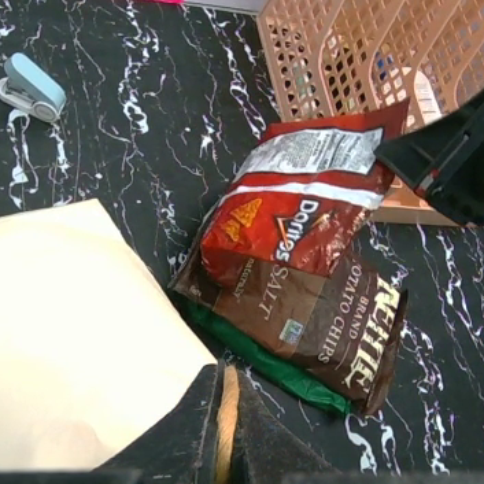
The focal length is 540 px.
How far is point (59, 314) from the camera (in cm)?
32.4
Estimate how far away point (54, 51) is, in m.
0.592
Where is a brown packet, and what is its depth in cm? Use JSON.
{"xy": [333, 325], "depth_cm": 57.7}
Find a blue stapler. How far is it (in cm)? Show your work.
Position in the image: (29, 91)
Endpoints: (23, 110), (42, 70)
Size in the image = sqrt((42 - 23)^2 + (110 - 70)^2) = 44 px
Physical size: about 4.6 cm
Depth = focal length * physical size / size in the image = 540 * 4.6 / 44 = 56.5 cm
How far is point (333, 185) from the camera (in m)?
0.439
